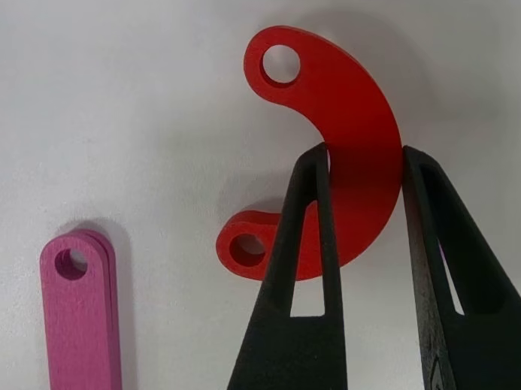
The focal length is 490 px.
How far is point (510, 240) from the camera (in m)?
0.141
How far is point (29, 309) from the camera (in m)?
0.144
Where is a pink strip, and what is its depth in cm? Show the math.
Pixel: (77, 292)
Edges: (47, 340), (118, 336)
Apparent size = √((118 − 47)² + (340 − 336)²) = 71 px
Physical size ≈ 2.0 cm
Distance from the camera = focal length × physical size ÷ apparent size = 490 × 2.0 ÷ 71 = 13.8 cm
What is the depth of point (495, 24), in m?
0.132
